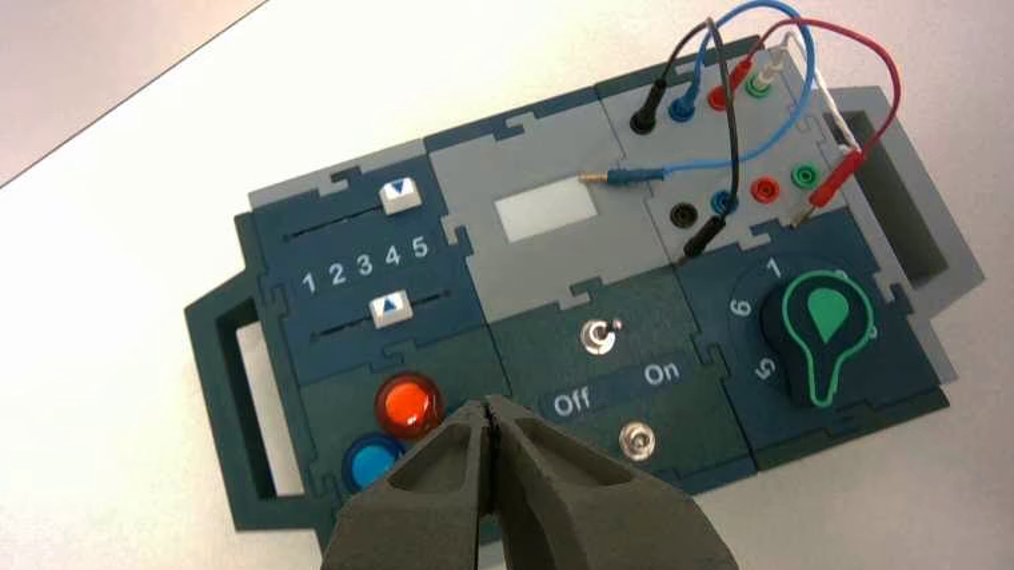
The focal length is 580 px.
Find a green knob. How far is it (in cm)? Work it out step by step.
Location: (819, 327)
Opposite edges: (799, 276), (841, 373)
Size in pixels = √((841 − 799)² + (373 − 276)²) = 106 px
Actual size ≈ 4.7 cm
Depth = focal length × actual size / size in pixels = 580 × 4.7 / 106 = 25.7 cm
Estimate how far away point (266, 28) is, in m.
0.431
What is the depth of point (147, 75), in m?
0.426
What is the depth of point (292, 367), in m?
0.288
